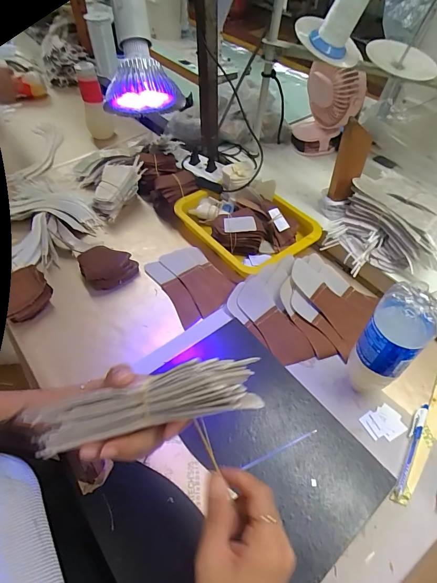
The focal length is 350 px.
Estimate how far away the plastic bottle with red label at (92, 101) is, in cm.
87.4
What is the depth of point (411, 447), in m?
0.448
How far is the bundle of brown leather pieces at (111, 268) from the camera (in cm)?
64.2
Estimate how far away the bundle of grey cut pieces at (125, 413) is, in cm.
27.2
